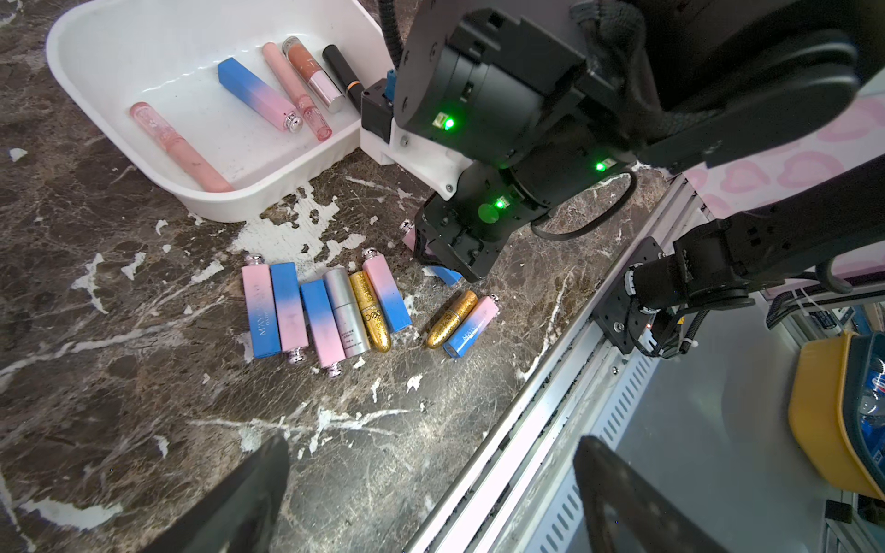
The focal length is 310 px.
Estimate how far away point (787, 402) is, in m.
0.529
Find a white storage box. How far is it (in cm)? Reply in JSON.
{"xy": [127, 50], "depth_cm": 24.4}
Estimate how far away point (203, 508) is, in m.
0.060
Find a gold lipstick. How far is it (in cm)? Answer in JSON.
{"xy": [450, 319], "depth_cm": 31.4}
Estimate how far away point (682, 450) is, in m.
0.406
